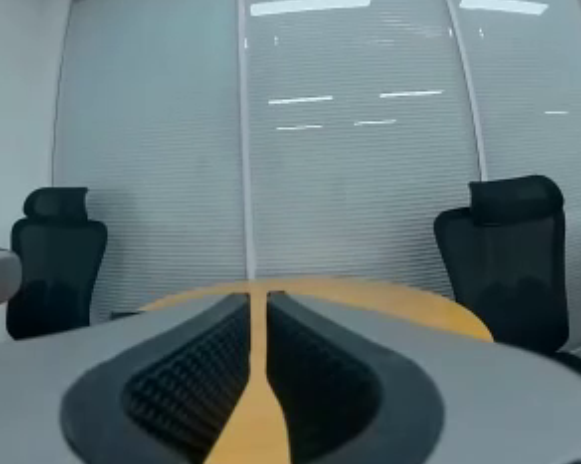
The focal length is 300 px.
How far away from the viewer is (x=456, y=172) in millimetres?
1309

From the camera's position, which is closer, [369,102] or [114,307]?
[369,102]

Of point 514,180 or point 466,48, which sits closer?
point 514,180

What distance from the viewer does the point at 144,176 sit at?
1.33 m

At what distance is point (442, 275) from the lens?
136.0cm

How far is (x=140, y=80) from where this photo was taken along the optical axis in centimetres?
127.1

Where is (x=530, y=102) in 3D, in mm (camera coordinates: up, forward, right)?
(583, 1269, 1266)

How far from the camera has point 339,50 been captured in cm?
124.6

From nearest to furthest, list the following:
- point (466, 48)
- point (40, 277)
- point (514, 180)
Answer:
1. point (514, 180)
2. point (40, 277)
3. point (466, 48)

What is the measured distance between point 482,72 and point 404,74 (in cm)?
43.2

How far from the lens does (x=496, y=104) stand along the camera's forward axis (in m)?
1.27

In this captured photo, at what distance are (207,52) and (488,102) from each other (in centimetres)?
142.1

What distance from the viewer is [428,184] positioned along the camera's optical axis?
131.5 centimetres

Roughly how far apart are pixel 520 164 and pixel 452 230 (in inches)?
27.12

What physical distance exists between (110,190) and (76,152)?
30.4 centimetres

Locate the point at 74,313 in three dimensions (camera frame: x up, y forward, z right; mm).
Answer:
(-384, 1103, -871)

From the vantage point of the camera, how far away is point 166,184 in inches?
52.39

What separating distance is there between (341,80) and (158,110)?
0.90 metres

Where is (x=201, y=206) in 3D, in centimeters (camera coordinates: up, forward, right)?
(10.8, 133.9, -40.0)

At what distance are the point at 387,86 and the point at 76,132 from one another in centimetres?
160.9

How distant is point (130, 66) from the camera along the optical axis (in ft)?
4.14

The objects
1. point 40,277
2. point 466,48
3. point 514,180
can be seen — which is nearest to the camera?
point 514,180

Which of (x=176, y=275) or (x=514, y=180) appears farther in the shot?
(x=176, y=275)
